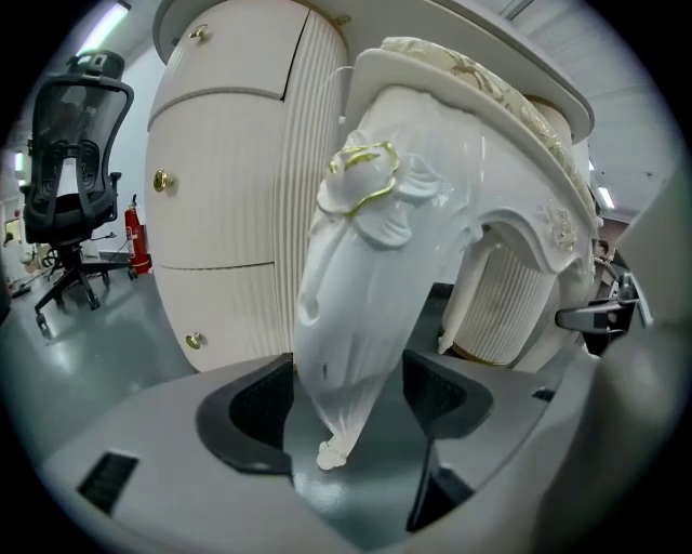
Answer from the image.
> What is the distance between the camera and the spot at (208, 268)?
Roughly 6.4 inches.
> For the spot at (236, 175) and the spot at (423, 329), whose distance to the camera is larger?
The spot at (423, 329) is the farther one.
> Check which of the spot at (243, 212) and the spot at (256, 261) is farther from the camera.
The spot at (256, 261) is farther.
> What distance is the spot at (204, 233) from the camera at?
5.8 inches or so.
> Quick one: depth of the spot at (202, 242)?
I'd estimate 5.9 inches.
> How far is the spot at (256, 261) from the spot at (423, 329)?
Around 19.4 inches.
